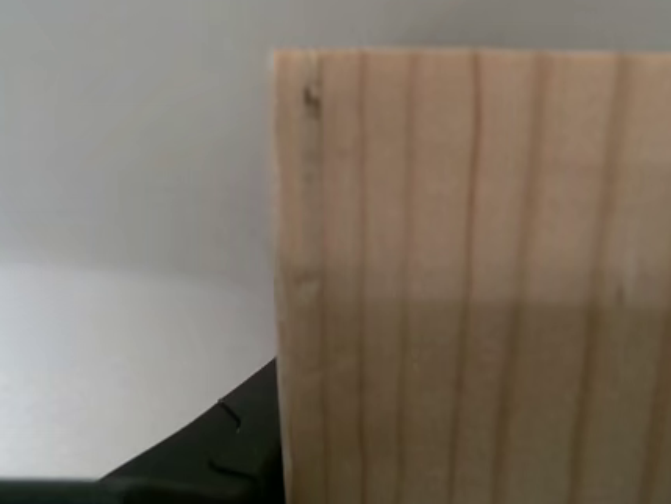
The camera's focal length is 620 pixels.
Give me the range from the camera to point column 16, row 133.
approximately 138 mm

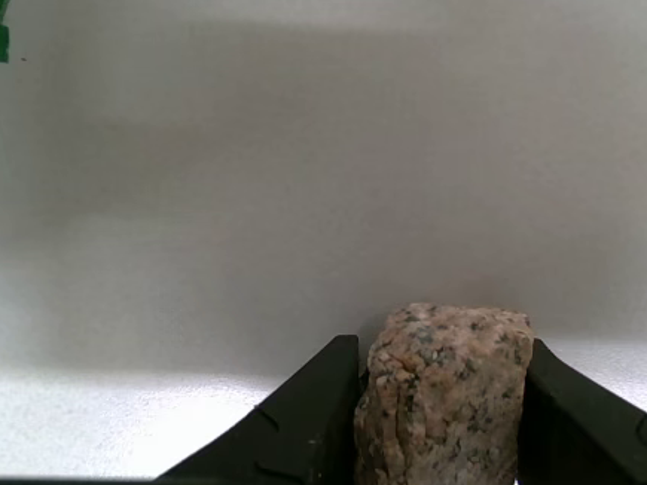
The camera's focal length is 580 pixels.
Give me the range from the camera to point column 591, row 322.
approximately 107 mm

